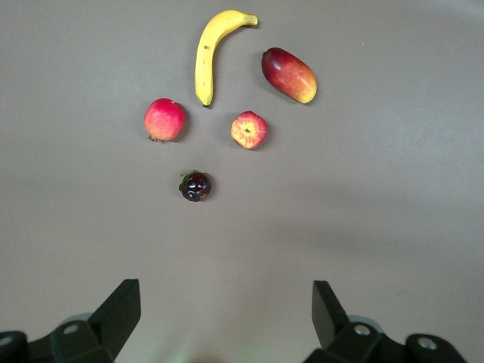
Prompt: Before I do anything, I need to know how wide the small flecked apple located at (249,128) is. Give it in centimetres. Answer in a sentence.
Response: The real-world width of the small flecked apple located at (249,128) is close to 7 cm.

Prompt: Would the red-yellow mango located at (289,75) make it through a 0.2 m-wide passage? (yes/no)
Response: Yes.

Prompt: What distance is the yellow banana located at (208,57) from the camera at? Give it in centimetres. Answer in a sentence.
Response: The distance between the lens and the yellow banana located at (208,57) is 55 cm.

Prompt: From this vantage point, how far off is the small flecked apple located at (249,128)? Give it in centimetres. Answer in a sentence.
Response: Along the camera's viewing axis, the small flecked apple located at (249,128) is 54 cm out.

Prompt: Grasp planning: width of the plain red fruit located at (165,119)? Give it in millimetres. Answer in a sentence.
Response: The physical width of the plain red fruit located at (165,119) comes out to 77 mm.

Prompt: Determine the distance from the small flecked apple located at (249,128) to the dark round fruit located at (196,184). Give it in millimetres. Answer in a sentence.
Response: Taking depth into account, the small flecked apple located at (249,128) and the dark round fruit located at (196,184) are 150 mm apart.

